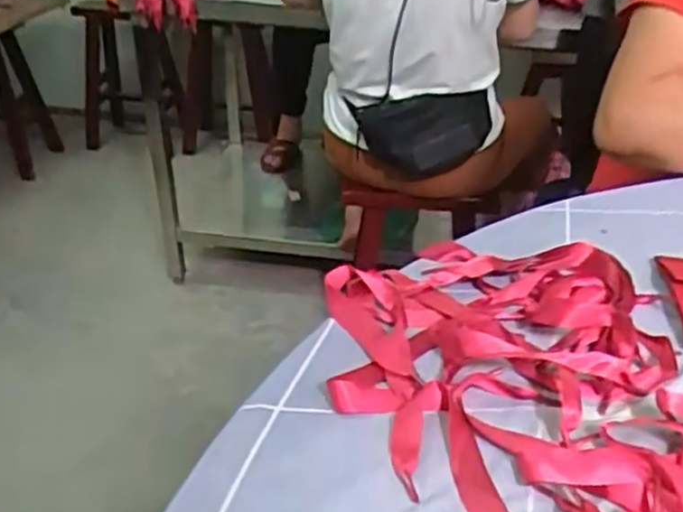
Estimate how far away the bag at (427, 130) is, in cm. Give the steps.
Endpoints: (358, 133), (492, 123)
True span ≈ 25.4 cm
Apparent span = √((492 - 358)² + (133 - 123)²) = 134 px
Focal length ≈ 720 px
Distance = focal length · true span / apparent span = 720 · 25.4 / 134 = 136.5 cm
